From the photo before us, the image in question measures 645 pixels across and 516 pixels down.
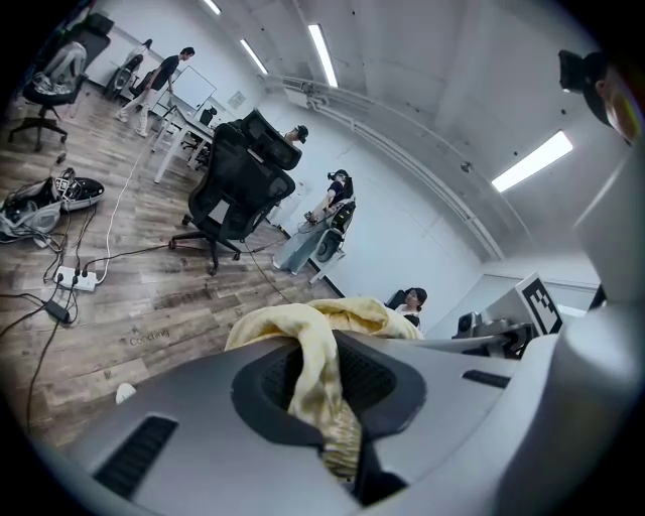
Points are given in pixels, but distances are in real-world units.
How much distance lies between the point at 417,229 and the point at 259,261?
2.751 metres

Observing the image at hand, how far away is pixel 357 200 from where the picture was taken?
2.872 m

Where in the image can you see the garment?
[312, 353]

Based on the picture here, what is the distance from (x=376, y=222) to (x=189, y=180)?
318.3 cm

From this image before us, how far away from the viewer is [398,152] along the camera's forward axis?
7.232 ft

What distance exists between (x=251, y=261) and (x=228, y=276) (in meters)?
0.440

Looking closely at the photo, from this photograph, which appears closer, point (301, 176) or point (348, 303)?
point (348, 303)

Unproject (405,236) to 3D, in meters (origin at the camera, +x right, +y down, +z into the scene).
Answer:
(1.571, -0.392, 2.644)

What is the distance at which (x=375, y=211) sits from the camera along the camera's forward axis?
9.143 feet

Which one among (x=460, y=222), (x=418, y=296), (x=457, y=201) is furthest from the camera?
(x=460, y=222)

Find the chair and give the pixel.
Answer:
(236, 181)

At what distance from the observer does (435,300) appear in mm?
2429

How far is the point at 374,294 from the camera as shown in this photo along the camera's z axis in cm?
274.7

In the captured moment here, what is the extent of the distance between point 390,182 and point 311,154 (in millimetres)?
1865

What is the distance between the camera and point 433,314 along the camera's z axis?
2415mm

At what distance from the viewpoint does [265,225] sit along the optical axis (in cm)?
279.9

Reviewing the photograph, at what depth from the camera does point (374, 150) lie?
278.3 cm

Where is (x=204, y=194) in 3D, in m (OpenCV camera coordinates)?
(-0.737, -0.395, 0.773)

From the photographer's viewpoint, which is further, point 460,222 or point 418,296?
point 460,222
